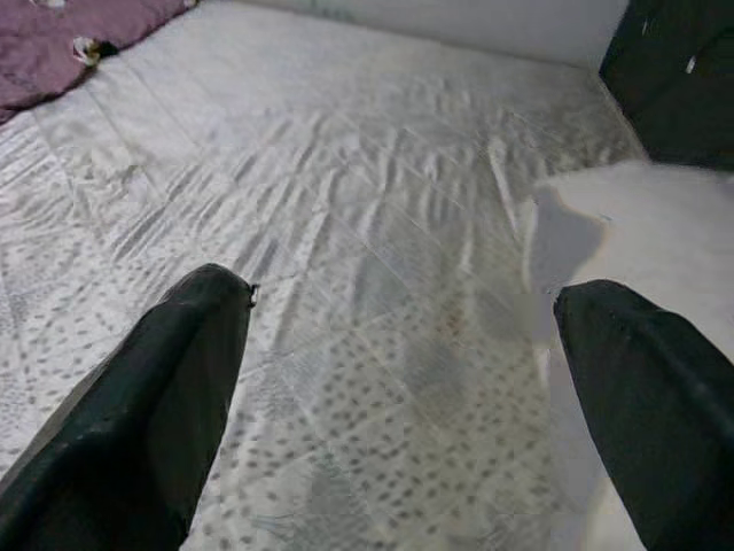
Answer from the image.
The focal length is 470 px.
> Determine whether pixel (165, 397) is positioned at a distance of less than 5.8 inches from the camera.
yes
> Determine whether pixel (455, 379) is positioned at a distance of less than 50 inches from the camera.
yes
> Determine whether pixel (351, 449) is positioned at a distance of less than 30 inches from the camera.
yes
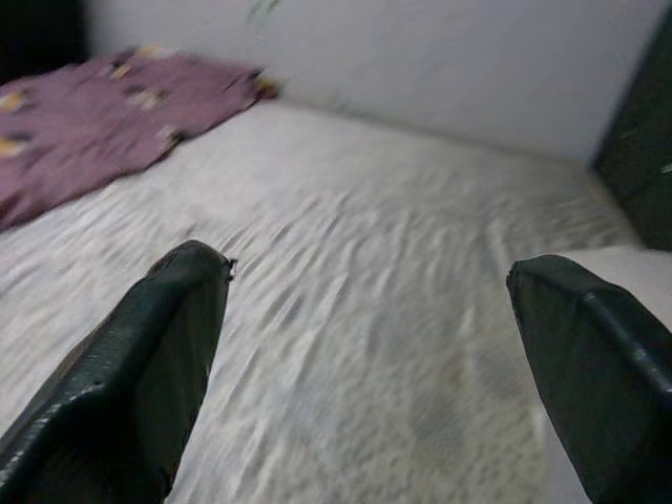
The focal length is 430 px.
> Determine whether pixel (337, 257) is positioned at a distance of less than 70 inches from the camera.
yes
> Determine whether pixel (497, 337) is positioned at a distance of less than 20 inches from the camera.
no
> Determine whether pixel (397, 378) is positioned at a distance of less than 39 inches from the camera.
yes
